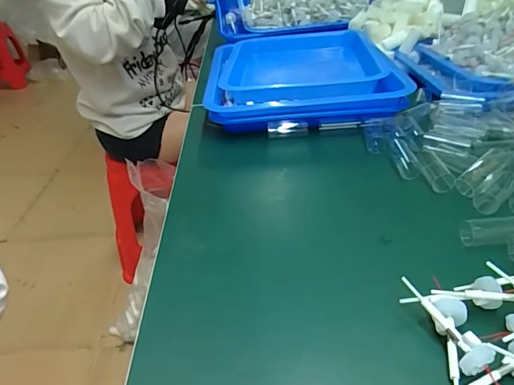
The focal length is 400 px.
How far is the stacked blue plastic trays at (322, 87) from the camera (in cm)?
61.6
